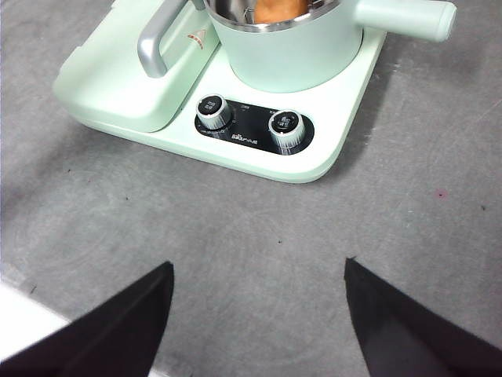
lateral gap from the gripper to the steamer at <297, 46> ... Right 3.6 cm.
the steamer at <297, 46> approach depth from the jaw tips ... 24.3 cm.
